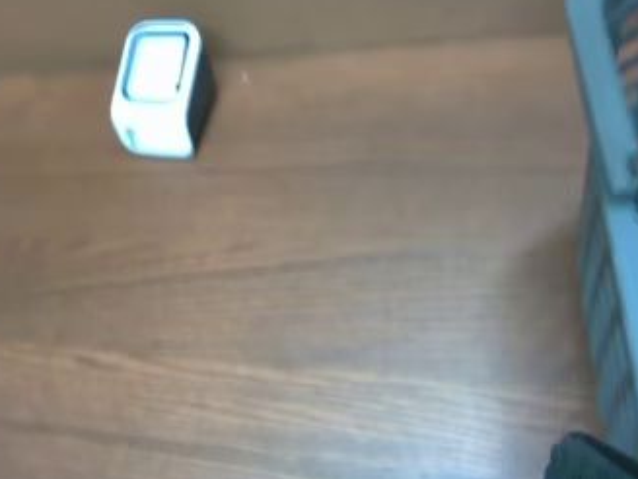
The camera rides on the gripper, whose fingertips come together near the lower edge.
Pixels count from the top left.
Camera view: the basket at <613, 176> left or right of the gripper?
[A] left
[B] right
[B]
